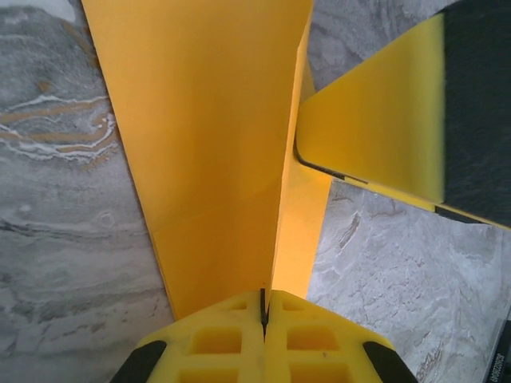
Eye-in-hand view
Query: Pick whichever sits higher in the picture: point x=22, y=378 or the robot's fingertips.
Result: the robot's fingertips
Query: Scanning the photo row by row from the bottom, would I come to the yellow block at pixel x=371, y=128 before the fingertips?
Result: no
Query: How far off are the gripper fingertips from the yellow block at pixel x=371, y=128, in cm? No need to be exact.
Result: 6cm
